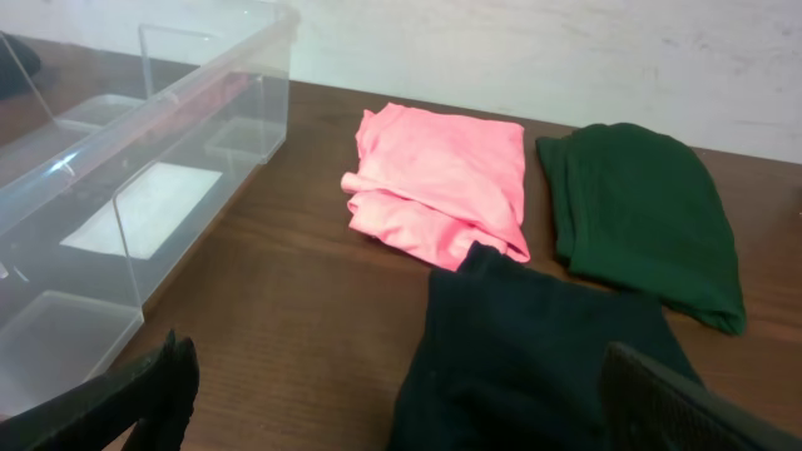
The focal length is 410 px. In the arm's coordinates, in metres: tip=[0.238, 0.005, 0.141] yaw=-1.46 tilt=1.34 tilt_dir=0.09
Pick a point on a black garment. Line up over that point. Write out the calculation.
Black garment: at (496, 393)
Where the gripper would land: below the picture
Gap right in the picture ~ 0.063 m
Gap up in the picture ~ 0.065 m
Picture right, in the arm's axes = (cos(yaw), sin(yaw)) = (cos(-1.46), sin(-1.46)) = (0.111, -0.994)
Picture up, in the arm's axes = (-sin(yaw), cos(yaw)) = (0.994, 0.111)
Move = gap right * picture right + gap up * picture up = 0.063 * (0.111, -0.994) + 0.065 * (0.994, 0.111) = (0.072, -0.055) m
New position = tip + move = (0.238, 0.005) + (0.072, -0.055) = (0.310, -0.050) m
Length of the move = sqrt(0.072**2 + (-0.055)**2) = 0.091 m
Lined up before the move (within 0.02 m)? 0.091 >= 0.02, so no
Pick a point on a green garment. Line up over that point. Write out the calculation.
Green garment: at (644, 232)
Where the gripper would land: below the picture
Gap right in the picture ~ 0.215 m
Gap up in the picture ~ 0.212 m
Picture right, in the arm's axes = (cos(yaw), sin(yaw)) = (cos(-1.46), sin(-1.46)) = (0.111, -0.994)
Picture up, in the arm's axes = (-sin(yaw), cos(yaw)) = (0.994, 0.111)
Move = gap right * picture right + gap up * picture up = 0.215 * (0.111, -0.994) + 0.212 * (0.994, 0.111) = (0.235, -0.190) m
New position = tip + move = (0.238, 0.005) + (0.235, -0.190) = (0.473, -0.185) m
Length of the move = sqrt(0.235**2 + (-0.190)**2) = 0.302 m
Lined up before the move (within 0.02 m)? 0.302 >= 0.02, so no
